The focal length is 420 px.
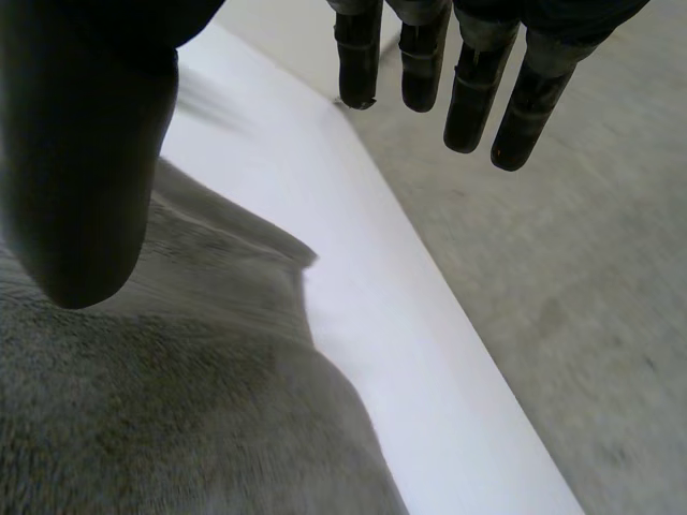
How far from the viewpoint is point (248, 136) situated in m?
0.467

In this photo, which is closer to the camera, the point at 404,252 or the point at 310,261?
the point at 310,261

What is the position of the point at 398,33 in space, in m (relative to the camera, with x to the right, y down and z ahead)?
(0.116, -0.434, 0.828)

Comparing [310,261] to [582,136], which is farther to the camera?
[582,136]

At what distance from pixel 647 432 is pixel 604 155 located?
0.363 m

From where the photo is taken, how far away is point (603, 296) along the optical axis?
21.94 inches

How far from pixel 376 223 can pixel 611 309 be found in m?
0.330

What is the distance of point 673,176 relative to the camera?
0.532 metres

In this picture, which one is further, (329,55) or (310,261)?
(329,55)

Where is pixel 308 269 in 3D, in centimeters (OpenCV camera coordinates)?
(-2.9, 1.5, 39.1)

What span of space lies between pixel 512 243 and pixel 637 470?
0.324 meters

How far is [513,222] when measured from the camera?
0.646m

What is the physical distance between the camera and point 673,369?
500 millimetres

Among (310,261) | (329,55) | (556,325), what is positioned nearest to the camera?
(310,261)

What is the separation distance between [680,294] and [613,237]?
0.329 feet

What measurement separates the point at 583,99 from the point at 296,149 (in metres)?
0.427

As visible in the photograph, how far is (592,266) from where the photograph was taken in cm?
57.1

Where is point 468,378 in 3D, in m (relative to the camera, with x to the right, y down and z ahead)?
(0.159, 0.154, 0.522)

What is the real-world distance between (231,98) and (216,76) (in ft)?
0.116

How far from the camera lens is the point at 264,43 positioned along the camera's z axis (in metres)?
0.732

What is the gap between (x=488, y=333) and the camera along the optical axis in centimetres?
64.1

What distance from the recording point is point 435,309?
575mm

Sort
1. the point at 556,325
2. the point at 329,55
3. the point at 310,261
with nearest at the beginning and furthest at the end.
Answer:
the point at 310,261 → the point at 556,325 → the point at 329,55
